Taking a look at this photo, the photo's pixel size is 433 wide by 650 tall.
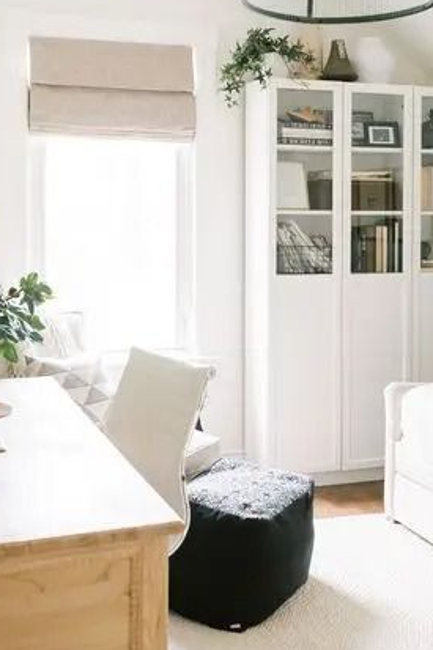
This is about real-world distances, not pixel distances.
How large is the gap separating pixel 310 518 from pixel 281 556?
263 millimetres

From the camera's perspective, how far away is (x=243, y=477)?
347 centimetres

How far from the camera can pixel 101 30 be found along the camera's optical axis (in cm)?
442

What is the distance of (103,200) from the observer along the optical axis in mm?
4596

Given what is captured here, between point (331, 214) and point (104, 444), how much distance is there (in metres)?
2.53

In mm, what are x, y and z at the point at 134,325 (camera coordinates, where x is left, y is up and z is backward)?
(418, 5, -4736)

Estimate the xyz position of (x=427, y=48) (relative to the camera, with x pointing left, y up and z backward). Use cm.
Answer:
(-114, 149, -480)

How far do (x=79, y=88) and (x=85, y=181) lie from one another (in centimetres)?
46

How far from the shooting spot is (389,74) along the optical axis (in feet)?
15.4

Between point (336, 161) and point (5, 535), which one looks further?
point (336, 161)

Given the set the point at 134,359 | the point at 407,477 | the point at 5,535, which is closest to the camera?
the point at 5,535

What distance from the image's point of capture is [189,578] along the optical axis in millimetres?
3176

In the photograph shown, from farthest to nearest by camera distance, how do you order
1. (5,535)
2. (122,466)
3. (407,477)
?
(407,477) → (122,466) → (5,535)

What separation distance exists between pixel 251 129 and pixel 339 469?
1.78 m

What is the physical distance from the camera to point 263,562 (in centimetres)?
310

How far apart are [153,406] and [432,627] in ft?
3.98

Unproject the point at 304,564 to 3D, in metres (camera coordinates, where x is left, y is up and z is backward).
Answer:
(-0.31, -0.84, -3.37)

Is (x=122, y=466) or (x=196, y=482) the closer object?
(x=122, y=466)

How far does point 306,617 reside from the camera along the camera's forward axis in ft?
10.5

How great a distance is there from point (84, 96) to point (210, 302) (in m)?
1.23

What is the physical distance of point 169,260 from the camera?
187 inches

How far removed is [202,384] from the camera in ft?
8.77

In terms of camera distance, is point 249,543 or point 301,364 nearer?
point 249,543
